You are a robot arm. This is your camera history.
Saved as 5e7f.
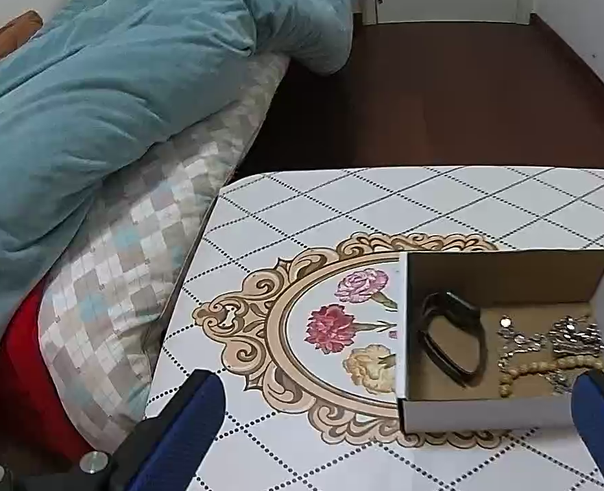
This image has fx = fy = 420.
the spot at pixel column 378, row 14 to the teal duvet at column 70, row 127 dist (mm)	2054
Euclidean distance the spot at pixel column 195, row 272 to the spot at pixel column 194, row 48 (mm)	306
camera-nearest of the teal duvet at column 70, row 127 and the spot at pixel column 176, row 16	teal duvet at column 70, row 127
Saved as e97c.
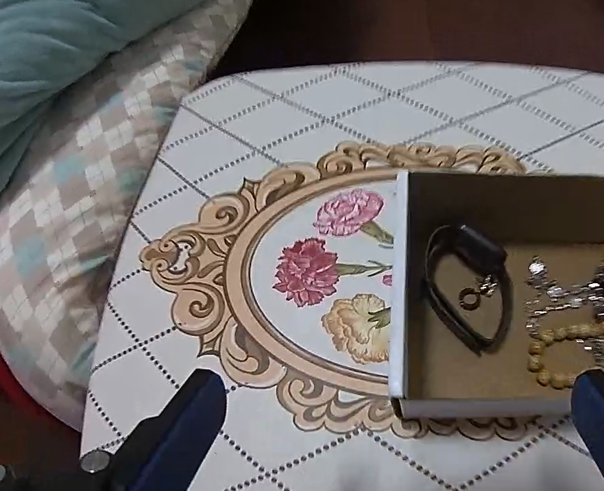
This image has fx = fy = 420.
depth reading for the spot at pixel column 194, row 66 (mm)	460
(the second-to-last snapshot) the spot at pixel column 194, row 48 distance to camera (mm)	517
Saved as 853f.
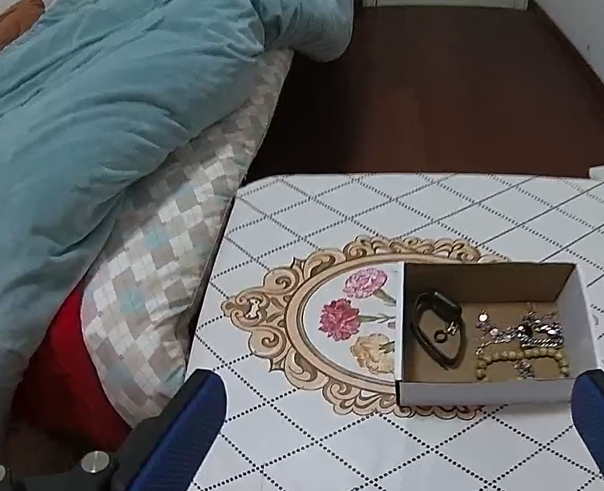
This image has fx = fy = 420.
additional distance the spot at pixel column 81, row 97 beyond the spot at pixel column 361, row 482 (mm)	144
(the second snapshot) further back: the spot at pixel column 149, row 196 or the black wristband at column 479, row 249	spot at pixel column 149, row 196
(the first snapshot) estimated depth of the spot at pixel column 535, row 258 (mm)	284
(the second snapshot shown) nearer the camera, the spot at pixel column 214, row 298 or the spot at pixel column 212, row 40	spot at pixel column 214, row 298
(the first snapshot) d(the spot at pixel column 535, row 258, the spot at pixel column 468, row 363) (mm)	99
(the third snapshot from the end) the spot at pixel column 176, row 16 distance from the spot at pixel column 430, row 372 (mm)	587
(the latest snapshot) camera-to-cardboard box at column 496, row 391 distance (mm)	310
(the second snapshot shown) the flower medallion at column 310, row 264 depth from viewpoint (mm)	277
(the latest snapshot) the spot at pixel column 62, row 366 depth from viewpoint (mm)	443
